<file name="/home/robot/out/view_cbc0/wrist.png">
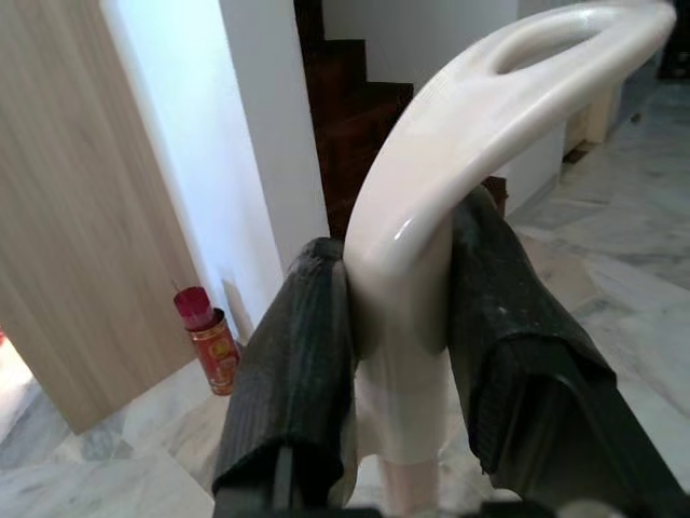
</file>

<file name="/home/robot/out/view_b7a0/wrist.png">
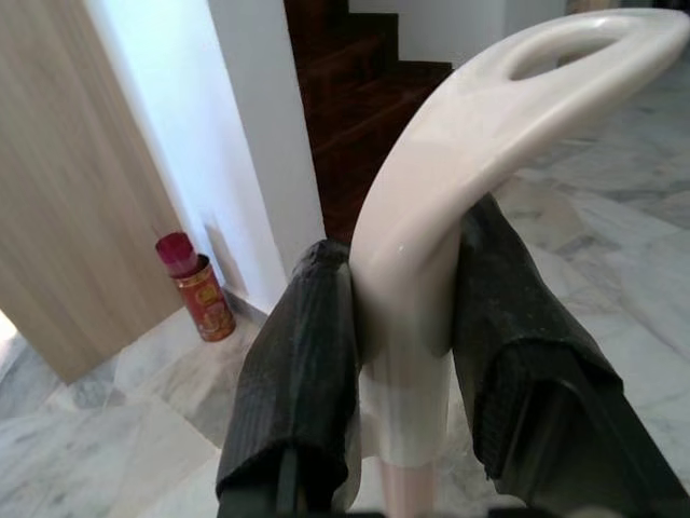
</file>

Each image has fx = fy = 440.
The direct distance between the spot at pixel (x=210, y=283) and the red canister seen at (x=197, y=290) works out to 36 mm.
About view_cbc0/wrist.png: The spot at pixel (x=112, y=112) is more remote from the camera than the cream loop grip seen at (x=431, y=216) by 903 mm.
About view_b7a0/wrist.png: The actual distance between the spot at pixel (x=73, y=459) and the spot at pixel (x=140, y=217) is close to 563 mm.
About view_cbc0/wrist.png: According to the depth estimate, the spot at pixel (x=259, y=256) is 914 mm from the camera.
